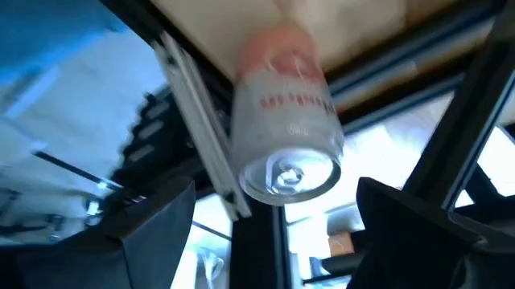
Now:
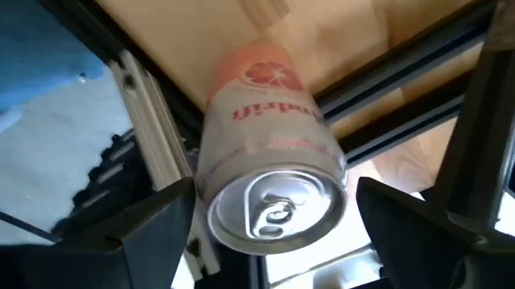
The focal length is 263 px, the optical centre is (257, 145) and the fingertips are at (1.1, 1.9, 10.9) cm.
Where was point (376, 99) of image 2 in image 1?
[389, 73]
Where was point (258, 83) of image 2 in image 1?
[281, 73]
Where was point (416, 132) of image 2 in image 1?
[422, 103]
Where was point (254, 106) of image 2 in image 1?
[277, 96]
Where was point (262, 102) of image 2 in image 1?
[283, 93]
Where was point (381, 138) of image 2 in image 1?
[391, 107]
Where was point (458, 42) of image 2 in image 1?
[468, 24]
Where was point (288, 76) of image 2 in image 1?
[306, 62]
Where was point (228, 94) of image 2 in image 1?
[256, 81]
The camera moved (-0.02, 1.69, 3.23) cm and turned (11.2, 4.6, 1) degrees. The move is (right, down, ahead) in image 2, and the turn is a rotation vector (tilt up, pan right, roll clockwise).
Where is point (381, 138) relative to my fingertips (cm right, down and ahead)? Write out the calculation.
Match in image 1: (391, 107)
Lens distortion: small
Corrected for the turn = (391, 107) rotated by (-11.2, -4.6, -1) degrees = (364, 157)
Parallax in y = 157 - 138 = 19 px
Pixels from centre = 157 - 145 = 12 px
Depth = (focal length * move down - pixels from centre * move ahead) / parallax = (263 * 1.69 - 12 * 3.23) / 19 = (444.47 - 38.76) / 19 = 405.71 / 19 = 21.4 cm
Right of the camera = (x - centre x) * depth / focal length = (381 - 257) * 21.4 / 263 = 10.1 cm
Down from the camera = (y - centre y) * depth / focal length = (138 - 145) * 21.4 / 263 = -0.6 cm
From the fingertips = (right, down, depth) - fingertips = (10.1, -0.6, 21.4) - (1.1, 1.9, 10.9) = (9.0, -2.5, 10.5) cm
If I closed now, would that point be between the fingertips? no
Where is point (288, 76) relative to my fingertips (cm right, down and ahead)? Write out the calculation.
Match in image 1: (306, 62)
Lens distortion: small
Corrected for the turn = (306, 62) rotated by (-11.2, -4.6, -1) degrees = (282, 116)
Parallax in y = 116 - 76 = 40 px
Pixels from centre = 116 - 145 = -29 px
Depth = (focal length * move down - pixels from centre * move ahead) / parallax = (263 * 1.69 - (-29) * 3.23) / 40 = (444.47 - (-93.67)) / 40 = 538.14 / 40 = 13.5 cm
Right of the camera = (x - centre x) * depth / focal length = (288 - 257) * 13.5 / 263 = 1.6 cm
Down from the camera = (y - centre y) * depth / focal length = (76 - 145) * 13.5 / 263 = -3.5 cm
From the fingertips = (right, down, depth) - fingertips = (1.6, -3.5, 13.5) - (1.1, 1.9, 10.9) = (0.5, -5.4, 2.6) cm
If I closed now, would that point be between the fingertips? no
